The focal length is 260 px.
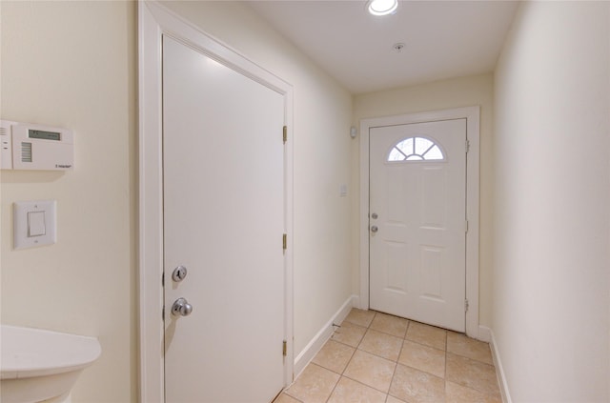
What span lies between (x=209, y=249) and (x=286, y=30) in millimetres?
1410

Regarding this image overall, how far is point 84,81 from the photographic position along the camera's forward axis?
2.64 feet

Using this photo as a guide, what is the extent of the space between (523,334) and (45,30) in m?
2.20

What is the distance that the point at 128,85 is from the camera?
91cm

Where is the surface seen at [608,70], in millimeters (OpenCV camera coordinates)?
(704, -305, 604)

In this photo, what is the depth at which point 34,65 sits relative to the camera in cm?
71

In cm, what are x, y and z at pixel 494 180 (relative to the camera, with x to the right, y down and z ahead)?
(156, -17, 214)

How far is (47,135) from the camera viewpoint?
28.4 inches

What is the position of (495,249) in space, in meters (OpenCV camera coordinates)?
(1.54, 0.39, 2.11)

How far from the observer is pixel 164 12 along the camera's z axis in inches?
39.0

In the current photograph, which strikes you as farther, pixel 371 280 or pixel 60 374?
pixel 371 280

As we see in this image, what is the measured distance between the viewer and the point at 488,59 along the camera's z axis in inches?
79.0

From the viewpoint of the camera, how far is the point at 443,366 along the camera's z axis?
1.96m

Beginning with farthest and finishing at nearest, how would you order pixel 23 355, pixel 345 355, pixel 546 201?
1. pixel 345 355
2. pixel 546 201
3. pixel 23 355

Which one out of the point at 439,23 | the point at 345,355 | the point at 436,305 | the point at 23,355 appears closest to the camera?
the point at 23,355

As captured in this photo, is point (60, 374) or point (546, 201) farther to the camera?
point (546, 201)

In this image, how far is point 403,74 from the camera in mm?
2281

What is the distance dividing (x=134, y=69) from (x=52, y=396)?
98 cm

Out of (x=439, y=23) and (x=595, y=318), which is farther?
(x=439, y=23)

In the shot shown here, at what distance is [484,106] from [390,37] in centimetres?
115

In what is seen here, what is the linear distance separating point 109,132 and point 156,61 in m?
0.33

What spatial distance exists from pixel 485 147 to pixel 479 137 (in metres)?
0.10

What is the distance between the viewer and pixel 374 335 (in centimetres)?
236
